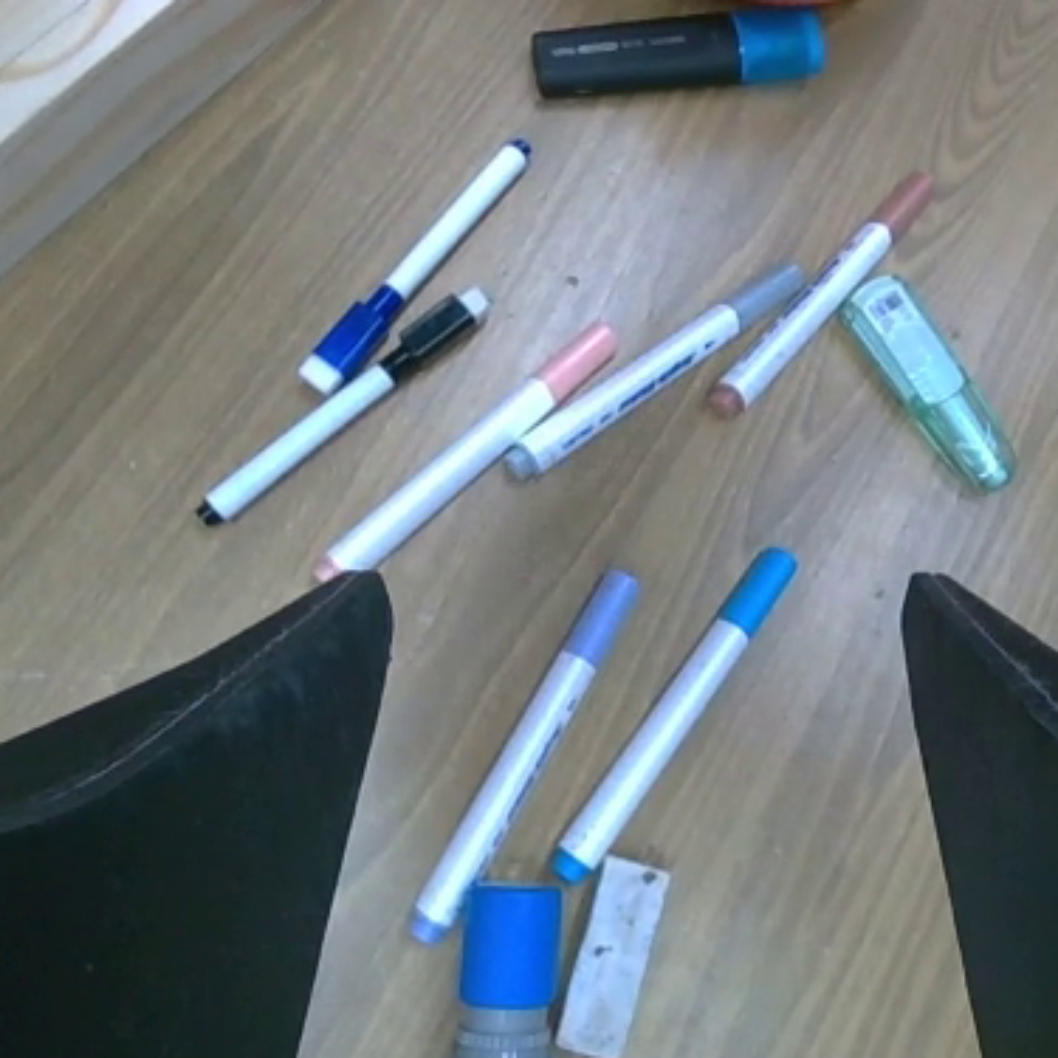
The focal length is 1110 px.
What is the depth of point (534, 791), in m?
0.341
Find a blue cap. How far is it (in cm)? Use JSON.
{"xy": [512, 946], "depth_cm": 30.5}
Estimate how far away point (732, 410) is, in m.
0.378
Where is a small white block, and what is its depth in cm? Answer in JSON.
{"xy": [610, 997], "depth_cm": 32.1}
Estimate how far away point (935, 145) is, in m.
0.426
